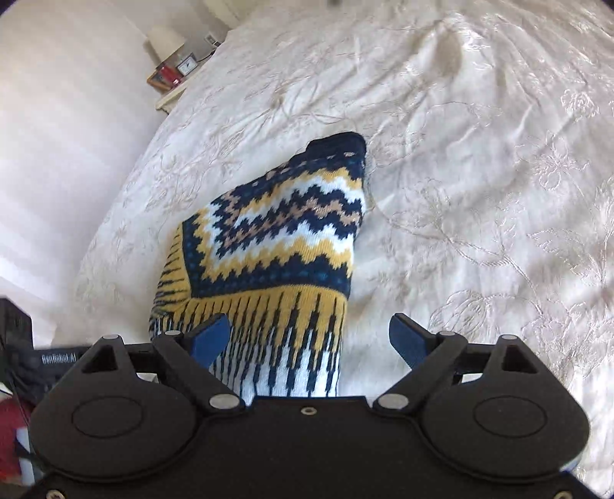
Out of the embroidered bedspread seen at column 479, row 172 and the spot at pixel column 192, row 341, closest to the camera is the spot at pixel column 192, row 341.
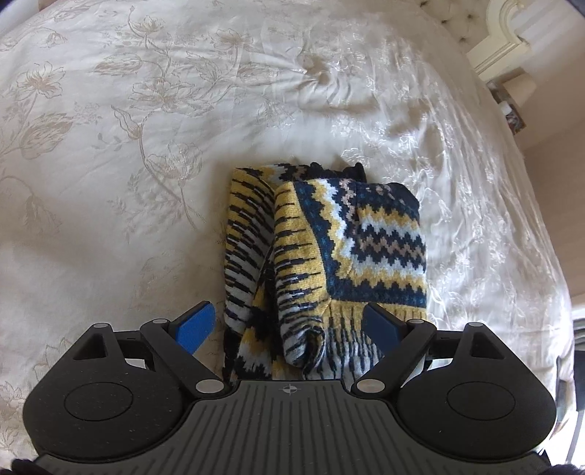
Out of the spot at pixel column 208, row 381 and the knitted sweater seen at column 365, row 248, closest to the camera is the spot at pixel column 208, row 381.
